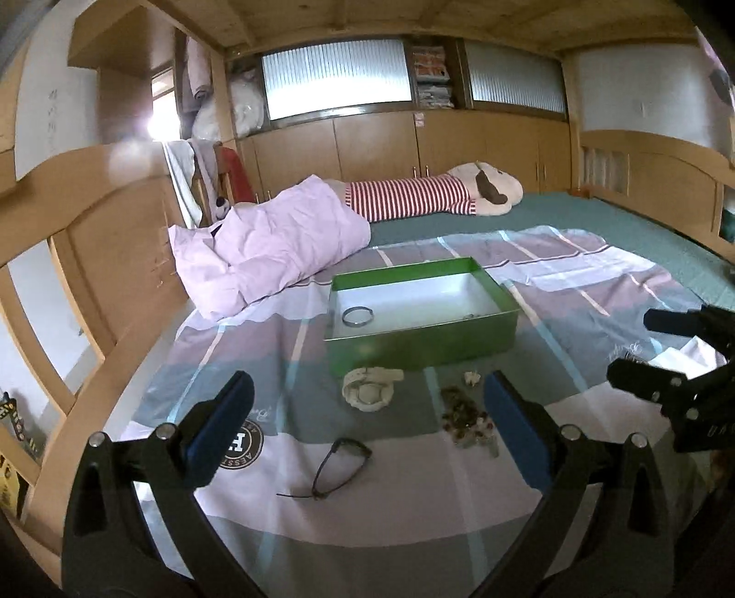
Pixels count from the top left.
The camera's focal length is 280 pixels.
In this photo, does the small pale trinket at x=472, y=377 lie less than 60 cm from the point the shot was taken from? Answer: Yes
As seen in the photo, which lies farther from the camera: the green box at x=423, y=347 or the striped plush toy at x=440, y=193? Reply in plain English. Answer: Comparing the striped plush toy at x=440, y=193 and the green box at x=423, y=347, the more distant object is the striped plush toy.
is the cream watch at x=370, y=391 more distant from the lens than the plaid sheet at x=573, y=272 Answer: No
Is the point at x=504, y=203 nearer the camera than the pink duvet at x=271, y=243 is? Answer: No
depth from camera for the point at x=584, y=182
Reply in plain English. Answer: From where the picture was taken, the point at x=584, y=182 is about 128 cm away.
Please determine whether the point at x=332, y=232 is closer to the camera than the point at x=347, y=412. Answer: No
